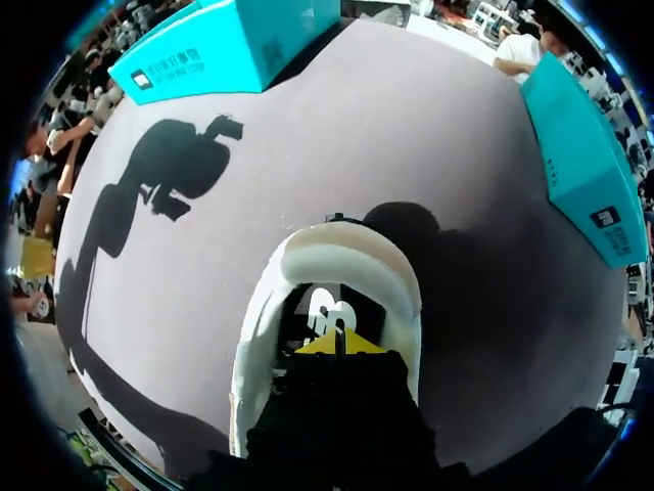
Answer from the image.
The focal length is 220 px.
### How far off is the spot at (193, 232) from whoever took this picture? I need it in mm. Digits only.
175

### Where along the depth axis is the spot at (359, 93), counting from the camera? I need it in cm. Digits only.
20.4

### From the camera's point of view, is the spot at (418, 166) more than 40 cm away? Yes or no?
no

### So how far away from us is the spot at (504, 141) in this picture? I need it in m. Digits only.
0.203

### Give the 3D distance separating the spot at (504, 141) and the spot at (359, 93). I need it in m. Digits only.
0.205

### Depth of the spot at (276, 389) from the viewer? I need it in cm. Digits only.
6.4

